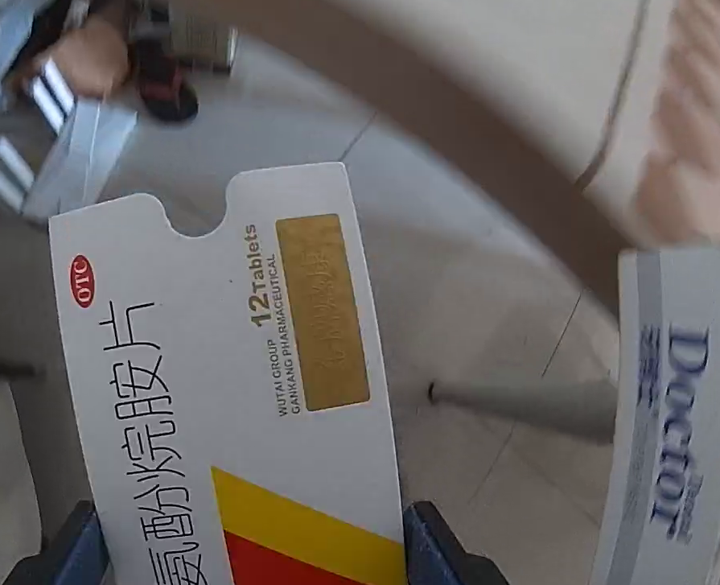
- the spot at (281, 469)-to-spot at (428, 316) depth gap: 32.7 in
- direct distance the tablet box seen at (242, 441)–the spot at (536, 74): 7.1 in
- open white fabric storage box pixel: Open white fabric storage box not found
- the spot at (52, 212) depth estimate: 29.7 in
